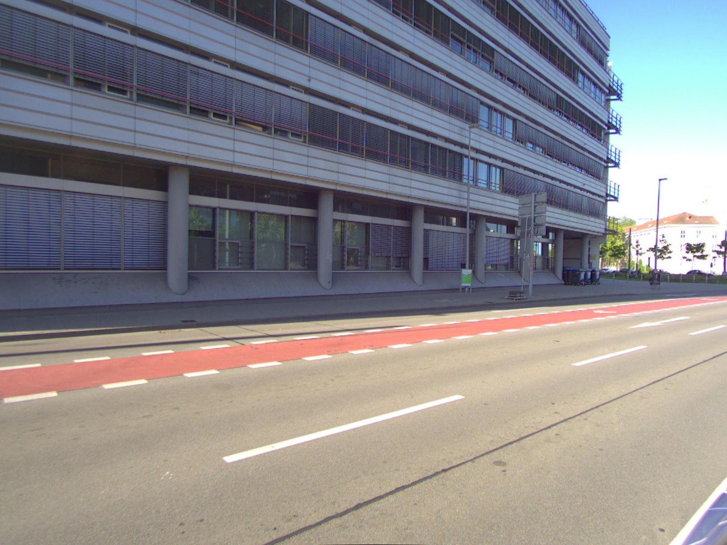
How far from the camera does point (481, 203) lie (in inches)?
1002

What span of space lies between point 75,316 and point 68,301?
2.75 feet

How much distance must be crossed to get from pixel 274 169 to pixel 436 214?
11.4m

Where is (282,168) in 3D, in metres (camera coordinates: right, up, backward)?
(-2.89, 3.58, -16.22)

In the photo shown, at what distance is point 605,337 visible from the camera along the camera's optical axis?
32.7ft

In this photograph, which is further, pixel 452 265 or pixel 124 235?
pixel 452 265

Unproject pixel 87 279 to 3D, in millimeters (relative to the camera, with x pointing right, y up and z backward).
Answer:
(-7854, -179, -13059)

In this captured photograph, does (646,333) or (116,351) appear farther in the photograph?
(646,333)

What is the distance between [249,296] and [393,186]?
8.29m

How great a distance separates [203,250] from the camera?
15706 millimetres

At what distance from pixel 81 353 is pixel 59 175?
7244 mm

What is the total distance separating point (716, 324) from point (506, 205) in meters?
15.9

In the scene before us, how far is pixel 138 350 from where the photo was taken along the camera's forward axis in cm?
836

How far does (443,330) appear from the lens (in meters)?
11.0

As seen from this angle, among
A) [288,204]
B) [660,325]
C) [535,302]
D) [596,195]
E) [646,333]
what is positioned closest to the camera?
[646,333]

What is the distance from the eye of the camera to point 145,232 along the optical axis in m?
14.3

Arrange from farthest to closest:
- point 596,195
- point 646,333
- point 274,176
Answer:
point 596,195, point 274,176, point 646,333

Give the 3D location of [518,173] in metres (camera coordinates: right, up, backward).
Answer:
(9.90, 6.07, -28.51)

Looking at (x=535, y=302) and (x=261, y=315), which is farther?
(x=535, y=302)

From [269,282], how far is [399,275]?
7.40 metres

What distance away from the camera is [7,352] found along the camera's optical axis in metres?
8.02

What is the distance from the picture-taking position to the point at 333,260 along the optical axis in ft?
65.0

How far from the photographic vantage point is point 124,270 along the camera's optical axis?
45.4ft
